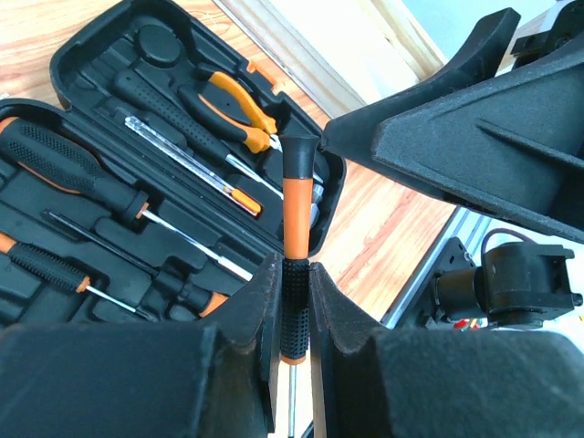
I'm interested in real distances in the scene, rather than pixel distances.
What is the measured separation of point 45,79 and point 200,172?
0.433 feet

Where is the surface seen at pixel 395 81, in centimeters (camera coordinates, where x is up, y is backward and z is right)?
(21.4, -54.0, 14.9)

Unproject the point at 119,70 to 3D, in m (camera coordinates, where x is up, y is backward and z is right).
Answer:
(0.120, -0.279, -0.141)

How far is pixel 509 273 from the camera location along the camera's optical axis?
0.361m

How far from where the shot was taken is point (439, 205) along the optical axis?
53.4 cm

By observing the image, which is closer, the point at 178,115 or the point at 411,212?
the point at 178,115

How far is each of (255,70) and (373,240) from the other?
0.230m

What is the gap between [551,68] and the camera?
0.109 meters

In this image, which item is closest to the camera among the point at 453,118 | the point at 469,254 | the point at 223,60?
the point at 453,118

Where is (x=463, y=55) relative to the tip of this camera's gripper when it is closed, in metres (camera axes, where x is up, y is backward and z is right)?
(0.103, -0.029, 0.084)

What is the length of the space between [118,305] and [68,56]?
0.591 feet

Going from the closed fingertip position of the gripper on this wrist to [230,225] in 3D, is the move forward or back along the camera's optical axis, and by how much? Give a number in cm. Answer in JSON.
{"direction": "forward", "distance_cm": 13.7}

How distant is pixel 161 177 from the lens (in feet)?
0.864

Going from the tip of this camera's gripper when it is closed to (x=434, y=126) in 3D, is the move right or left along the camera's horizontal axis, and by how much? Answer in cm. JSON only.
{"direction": "right", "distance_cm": 4.4}

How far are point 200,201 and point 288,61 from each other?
0.714 ft

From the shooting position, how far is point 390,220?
1.494 ft

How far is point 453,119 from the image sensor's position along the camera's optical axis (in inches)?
4.39

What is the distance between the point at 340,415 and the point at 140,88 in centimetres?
29.4

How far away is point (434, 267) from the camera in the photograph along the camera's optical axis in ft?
1.543

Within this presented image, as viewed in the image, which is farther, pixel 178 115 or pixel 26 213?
pixel 178 115

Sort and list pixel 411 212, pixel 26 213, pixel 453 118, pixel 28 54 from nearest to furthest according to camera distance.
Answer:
1. pixel 453 118
2. pixel 26 213
3. pixel 28 54
4. pixel 411 212

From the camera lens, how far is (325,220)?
34.8 cm

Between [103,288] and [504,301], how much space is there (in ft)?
1.181

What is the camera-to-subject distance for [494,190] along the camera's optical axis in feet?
0.399

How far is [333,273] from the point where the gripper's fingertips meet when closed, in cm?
23.5

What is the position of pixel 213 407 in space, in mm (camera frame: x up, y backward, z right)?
(-22, -42, -10)

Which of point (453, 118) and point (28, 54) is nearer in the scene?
point (453, 118)
